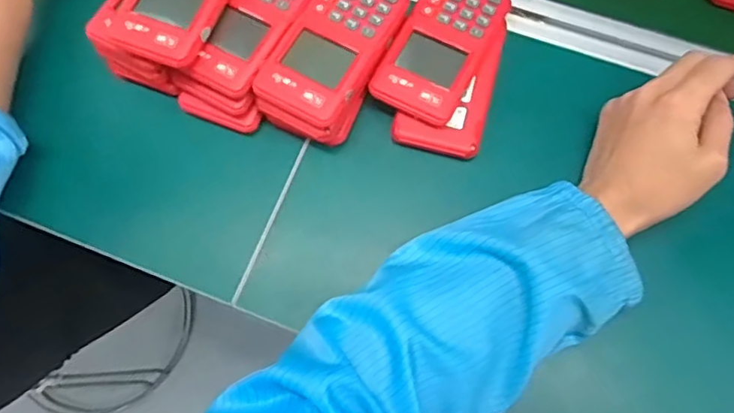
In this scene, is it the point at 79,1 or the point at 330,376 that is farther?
the point at 79,1

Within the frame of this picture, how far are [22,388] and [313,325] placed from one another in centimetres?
44.7

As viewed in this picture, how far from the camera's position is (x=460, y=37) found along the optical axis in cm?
44.3

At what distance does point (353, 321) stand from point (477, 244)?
0.312 feet

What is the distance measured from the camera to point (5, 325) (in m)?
0.602

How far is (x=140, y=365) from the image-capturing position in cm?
109.8

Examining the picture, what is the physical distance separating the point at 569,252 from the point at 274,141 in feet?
0.919

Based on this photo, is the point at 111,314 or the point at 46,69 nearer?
the point at 46,69

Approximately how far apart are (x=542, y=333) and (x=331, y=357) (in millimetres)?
134

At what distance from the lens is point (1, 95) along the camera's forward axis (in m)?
0.452

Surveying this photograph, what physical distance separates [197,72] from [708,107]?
0.361 m

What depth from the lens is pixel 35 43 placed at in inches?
19.44

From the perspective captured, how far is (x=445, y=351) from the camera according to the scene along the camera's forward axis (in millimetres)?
357

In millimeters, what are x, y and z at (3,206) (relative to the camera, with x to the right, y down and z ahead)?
(-279, -1, 451)

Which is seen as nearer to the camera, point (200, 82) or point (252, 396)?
point (252, 396)

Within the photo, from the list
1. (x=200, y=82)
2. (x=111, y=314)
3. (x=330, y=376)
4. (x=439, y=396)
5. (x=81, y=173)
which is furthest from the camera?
(x=111, y=314)

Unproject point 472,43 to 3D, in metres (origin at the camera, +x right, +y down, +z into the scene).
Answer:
(0.082, -0.127, 0.441)

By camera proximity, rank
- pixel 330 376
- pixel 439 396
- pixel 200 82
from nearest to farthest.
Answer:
pixel 330 376 → pixel 439 396 → pixel 200 82

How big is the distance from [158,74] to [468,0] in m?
0.253

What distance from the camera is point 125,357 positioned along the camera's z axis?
109.1 centimetres

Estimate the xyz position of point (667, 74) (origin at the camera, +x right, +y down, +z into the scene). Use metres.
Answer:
(0.204, -0.090, 0.382)

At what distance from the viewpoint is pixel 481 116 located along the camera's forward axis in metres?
0.445

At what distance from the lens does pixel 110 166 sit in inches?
19.62
